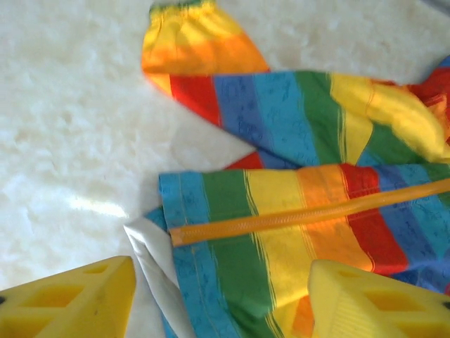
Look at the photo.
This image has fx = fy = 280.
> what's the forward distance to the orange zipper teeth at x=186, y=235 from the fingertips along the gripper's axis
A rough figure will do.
~16cm
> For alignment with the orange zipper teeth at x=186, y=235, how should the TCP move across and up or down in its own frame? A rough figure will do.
left by 4cm and down by 12cm
